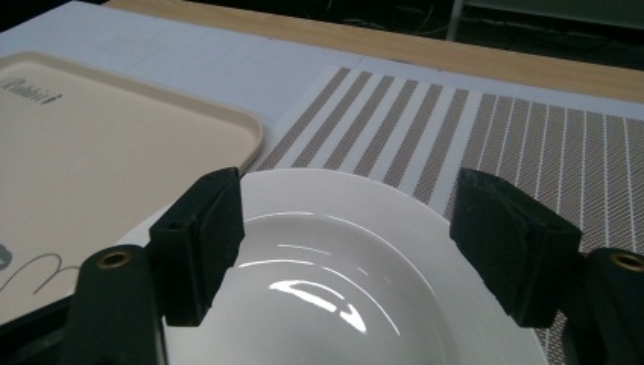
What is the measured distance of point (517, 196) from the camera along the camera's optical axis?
82mm

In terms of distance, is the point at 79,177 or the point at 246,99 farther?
the point at 246,99

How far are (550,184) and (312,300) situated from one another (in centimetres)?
17.4

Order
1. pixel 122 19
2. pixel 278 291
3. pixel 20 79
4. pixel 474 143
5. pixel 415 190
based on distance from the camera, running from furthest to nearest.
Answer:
pixel 122 19 → pixel 20 79 → pixel 474 143 → pixel 415 190 → pixel 278 291

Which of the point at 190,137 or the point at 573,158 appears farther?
the point at 190,137

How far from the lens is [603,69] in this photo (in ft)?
1.068

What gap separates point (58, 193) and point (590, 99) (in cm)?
42.8

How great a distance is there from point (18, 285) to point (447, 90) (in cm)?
34.3

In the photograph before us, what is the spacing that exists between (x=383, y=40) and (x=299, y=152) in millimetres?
226

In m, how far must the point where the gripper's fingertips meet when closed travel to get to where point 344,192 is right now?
0.073

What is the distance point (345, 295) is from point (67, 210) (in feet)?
0.682

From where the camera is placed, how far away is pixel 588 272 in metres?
0.065

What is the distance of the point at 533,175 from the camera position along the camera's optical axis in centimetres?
22.4

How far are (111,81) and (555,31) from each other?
1.584m

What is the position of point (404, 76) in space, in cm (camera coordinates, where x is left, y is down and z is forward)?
(-7.9, -10.0, 31.4)

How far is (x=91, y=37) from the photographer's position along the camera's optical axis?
17.28 inches

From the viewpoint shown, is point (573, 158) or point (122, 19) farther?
point (122, 19)

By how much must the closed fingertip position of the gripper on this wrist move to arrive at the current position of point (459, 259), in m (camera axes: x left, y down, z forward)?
(-0.056, 0.029, 0.042)

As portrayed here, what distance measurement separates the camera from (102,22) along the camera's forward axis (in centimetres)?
46.9

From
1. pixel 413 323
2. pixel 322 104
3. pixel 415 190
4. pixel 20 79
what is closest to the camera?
pixel 413 323

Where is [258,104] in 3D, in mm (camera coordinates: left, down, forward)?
(58, -72, 305)

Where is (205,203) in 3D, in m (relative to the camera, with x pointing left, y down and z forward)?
(0.027, 0.005, 0.077)

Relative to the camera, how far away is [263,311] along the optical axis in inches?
6.80

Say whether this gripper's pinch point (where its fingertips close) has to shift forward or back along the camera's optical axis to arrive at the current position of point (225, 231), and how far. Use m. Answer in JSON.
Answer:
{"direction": "back", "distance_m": 0.027}

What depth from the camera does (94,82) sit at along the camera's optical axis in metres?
0.347

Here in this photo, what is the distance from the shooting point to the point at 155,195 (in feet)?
0.777

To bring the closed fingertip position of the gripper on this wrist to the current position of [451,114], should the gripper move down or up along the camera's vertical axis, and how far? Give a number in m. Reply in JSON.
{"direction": "up", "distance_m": 0.062}
